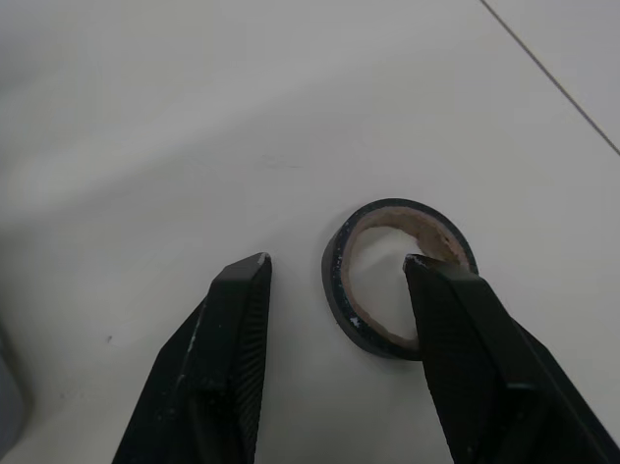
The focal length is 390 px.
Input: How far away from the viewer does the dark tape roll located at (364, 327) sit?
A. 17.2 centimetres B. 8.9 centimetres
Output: B. 8.9 centimetres
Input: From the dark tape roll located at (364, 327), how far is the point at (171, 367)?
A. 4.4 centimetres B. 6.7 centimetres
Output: A. 4.4 centimetres
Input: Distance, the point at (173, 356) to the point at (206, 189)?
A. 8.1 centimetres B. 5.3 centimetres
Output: B. 5.3 centimetres
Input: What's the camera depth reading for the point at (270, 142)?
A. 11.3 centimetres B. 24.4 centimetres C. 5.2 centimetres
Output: A. 11.3 centimetres
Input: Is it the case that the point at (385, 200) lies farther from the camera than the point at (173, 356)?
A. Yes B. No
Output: A. Yes
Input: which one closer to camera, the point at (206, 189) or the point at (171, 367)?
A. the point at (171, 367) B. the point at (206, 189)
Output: A. the point at (171, 367)
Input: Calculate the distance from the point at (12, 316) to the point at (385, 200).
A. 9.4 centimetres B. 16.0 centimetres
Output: A. 9.4 centimetres
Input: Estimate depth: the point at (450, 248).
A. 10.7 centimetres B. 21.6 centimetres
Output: A. 10.7 centimetres
